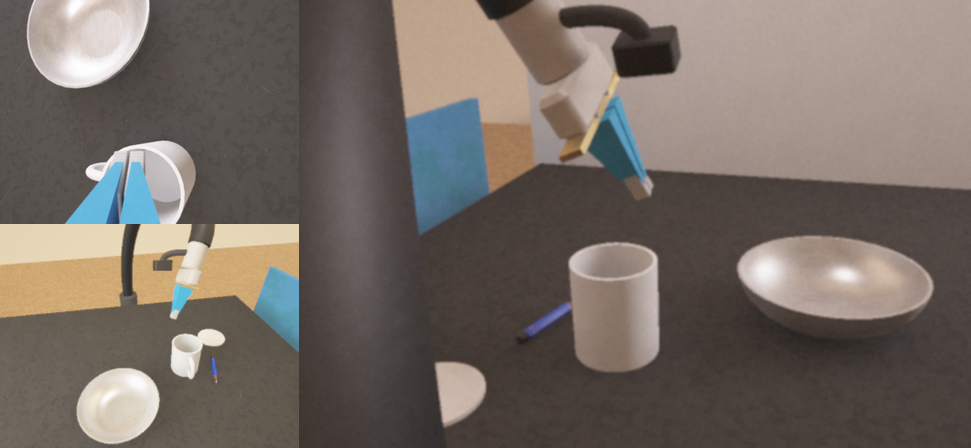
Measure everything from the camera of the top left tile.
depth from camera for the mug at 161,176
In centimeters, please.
26.7 centimeters.
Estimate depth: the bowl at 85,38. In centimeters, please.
The bowl at 85,38 sits about 32.3 centimeters away.
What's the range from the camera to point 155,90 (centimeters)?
Maybe 28.4 centimeters.
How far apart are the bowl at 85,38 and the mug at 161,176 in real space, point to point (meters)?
About 0.234 meters, straight-line.
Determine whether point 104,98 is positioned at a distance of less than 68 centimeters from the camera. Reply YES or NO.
YES
